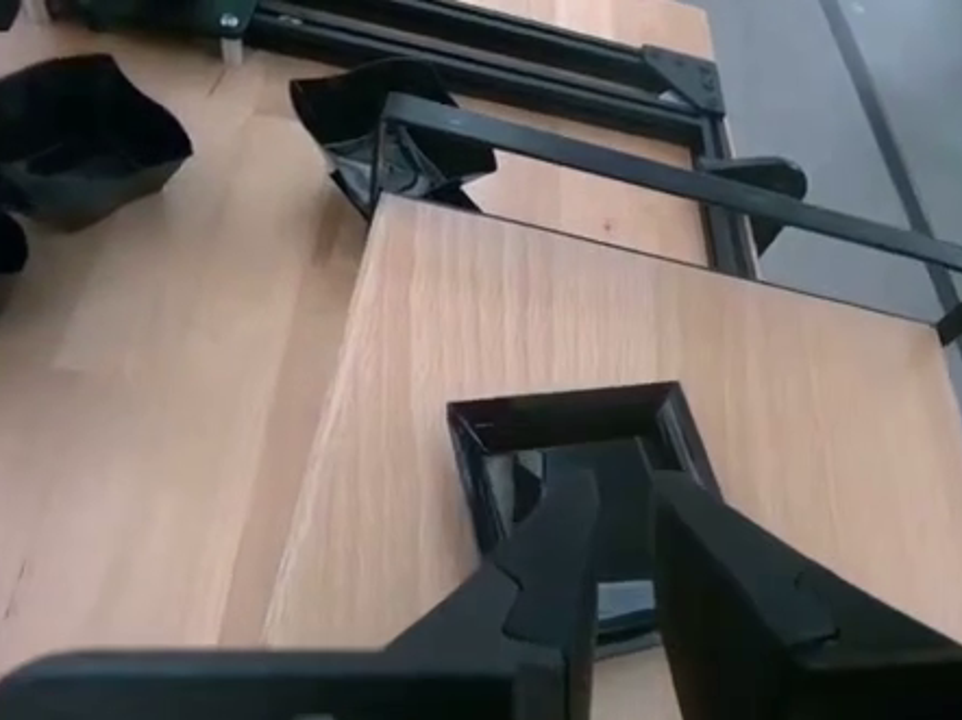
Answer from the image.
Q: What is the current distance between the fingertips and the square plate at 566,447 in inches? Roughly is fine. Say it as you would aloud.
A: three inches
